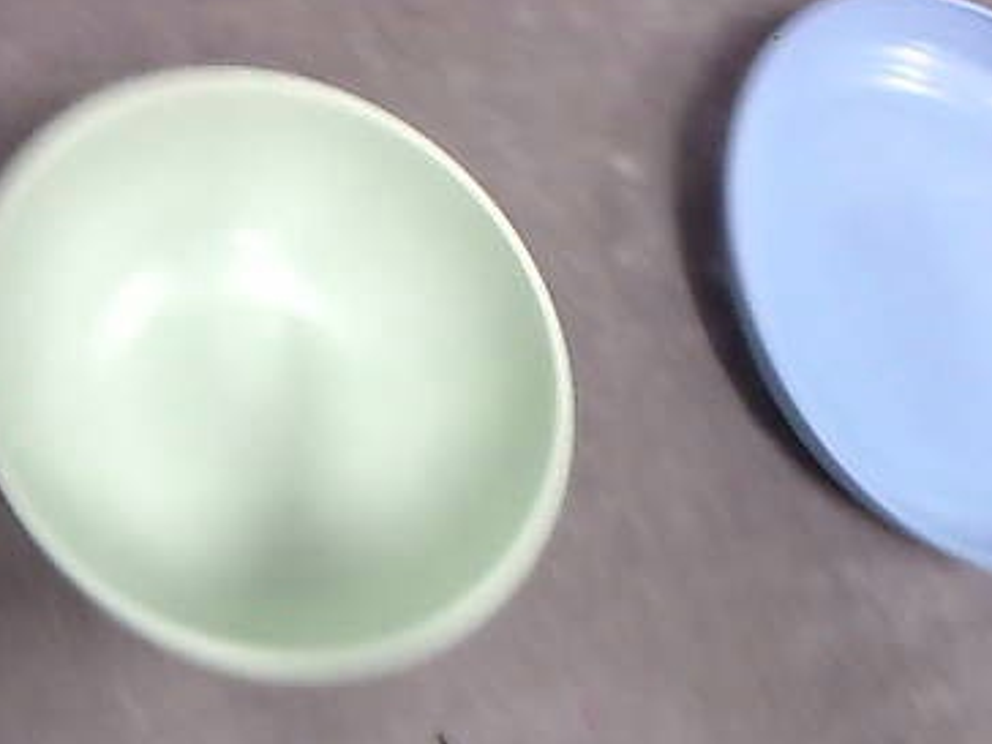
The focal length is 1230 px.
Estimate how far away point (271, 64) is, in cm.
35.1
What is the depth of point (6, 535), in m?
0.296
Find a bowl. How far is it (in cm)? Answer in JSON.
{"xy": [268, 372], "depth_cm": 31.8}
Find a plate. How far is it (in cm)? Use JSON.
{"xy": [977, 276], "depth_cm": 43.0}
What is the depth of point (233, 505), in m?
0.305
